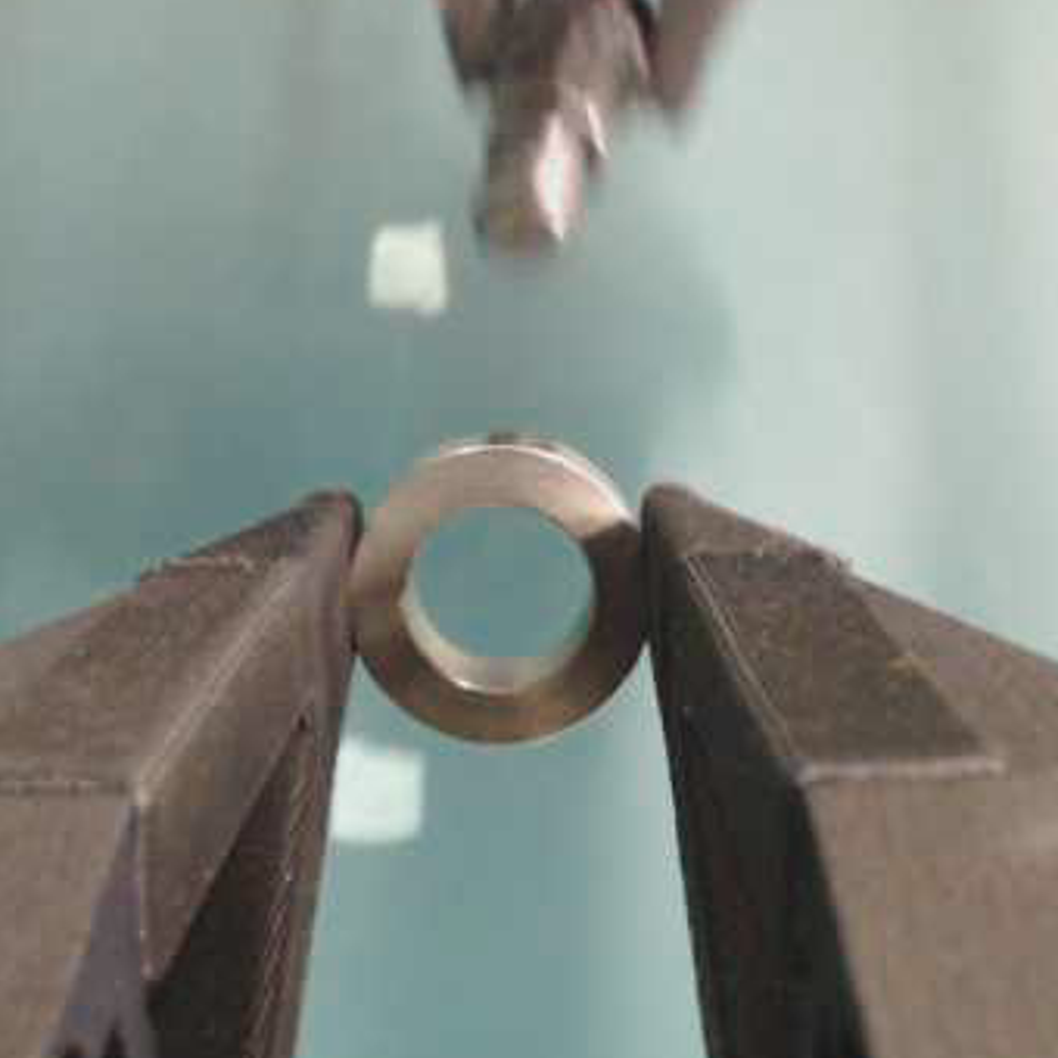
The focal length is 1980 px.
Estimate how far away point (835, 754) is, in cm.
8.8
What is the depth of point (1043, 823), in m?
0.082
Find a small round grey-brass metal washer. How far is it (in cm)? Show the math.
Location: (486, 698)
Edges: (497, 437), (497, 742)
Size in the image = 742 - 437 = 305 px
True size ≈ 2.5 cm
Depth = focal length · true size / size in the image = 1980 · 2.5 / 305 = 16.2 cm
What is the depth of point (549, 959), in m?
0.244
